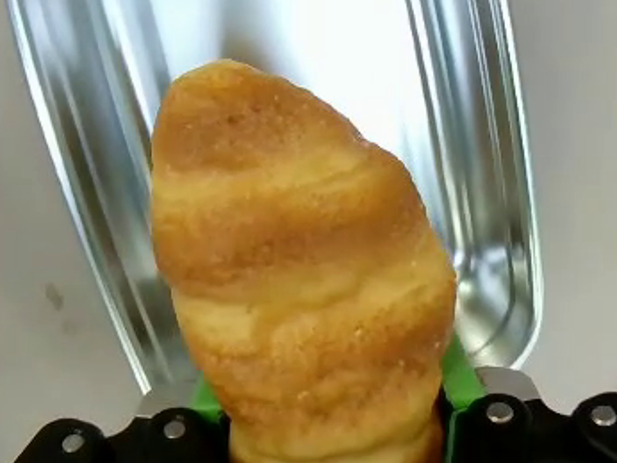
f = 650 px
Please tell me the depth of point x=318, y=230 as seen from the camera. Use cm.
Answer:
about 10.3 centimetres
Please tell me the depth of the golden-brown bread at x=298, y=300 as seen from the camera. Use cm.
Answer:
about 10.2 centimetres
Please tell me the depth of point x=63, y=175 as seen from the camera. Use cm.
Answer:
about 16.9 centimetres
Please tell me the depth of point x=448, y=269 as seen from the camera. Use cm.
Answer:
about 11.5 centimetres
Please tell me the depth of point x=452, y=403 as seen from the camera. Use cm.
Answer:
about 11.2 centimetres
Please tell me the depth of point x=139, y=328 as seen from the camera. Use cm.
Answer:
about 19.2 centimetres
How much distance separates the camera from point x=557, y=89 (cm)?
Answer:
about 22.7 centimetres
